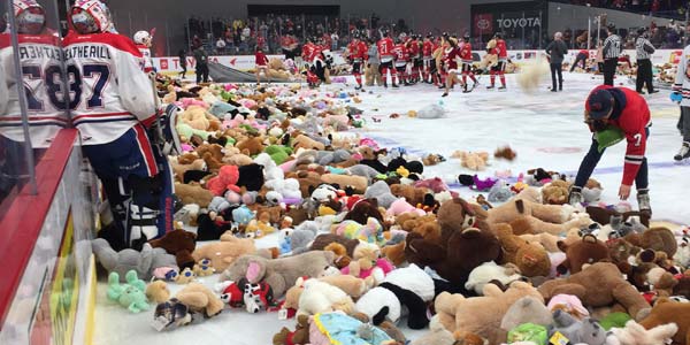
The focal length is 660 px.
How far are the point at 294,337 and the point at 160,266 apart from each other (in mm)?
1186

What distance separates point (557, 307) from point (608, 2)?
2951 cm

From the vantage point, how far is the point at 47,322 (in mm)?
1690

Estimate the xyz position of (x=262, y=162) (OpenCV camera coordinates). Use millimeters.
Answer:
(-700, -83, 5625)

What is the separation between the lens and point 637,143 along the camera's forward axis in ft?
14.0

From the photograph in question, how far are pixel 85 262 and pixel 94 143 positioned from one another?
88cm

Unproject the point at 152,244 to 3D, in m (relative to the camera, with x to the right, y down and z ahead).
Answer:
(-1.10, 0.41, 3.76)

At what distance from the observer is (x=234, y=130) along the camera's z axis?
7508 millimetres

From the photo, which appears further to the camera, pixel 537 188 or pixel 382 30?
pixel 382 30

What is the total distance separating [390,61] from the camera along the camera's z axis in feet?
62.5

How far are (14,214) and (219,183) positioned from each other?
3502mm

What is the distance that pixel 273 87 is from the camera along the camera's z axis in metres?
17.2

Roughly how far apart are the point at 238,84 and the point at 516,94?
775cm

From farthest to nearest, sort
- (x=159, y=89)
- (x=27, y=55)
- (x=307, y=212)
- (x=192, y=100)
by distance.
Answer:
(x=159, y=89), (x=192, y=100), (x=307, y=212), (x=27, y=55)

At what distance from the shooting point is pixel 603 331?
7.86 ft

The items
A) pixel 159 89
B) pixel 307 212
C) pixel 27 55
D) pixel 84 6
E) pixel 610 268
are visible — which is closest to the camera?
pixel 27 55

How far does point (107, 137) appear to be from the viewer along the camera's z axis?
362cm

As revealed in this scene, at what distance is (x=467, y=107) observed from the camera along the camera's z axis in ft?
41.5

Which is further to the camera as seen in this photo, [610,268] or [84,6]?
[84,6]

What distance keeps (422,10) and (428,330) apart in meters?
31.2

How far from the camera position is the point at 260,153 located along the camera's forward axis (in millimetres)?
6414

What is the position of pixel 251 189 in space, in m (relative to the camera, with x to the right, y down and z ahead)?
(-0.74, 0.13, 5.22)

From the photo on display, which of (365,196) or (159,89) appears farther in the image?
(159,89)
